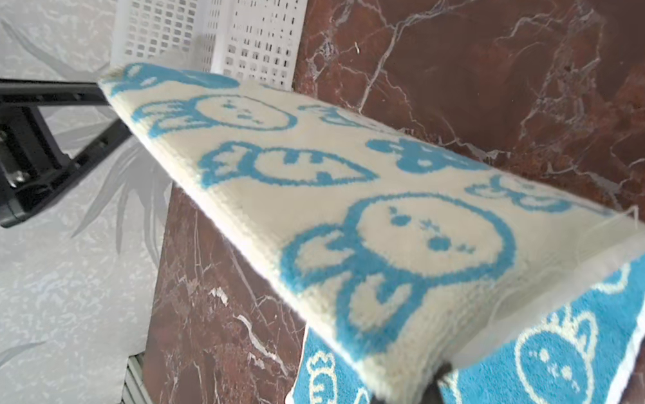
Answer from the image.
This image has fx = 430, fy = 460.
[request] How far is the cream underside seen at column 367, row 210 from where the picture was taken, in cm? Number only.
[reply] 13.4
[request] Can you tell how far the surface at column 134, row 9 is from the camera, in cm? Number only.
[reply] 64.1
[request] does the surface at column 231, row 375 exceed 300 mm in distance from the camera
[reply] Yep.
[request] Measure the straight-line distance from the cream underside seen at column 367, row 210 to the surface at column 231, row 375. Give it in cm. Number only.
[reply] 49.6
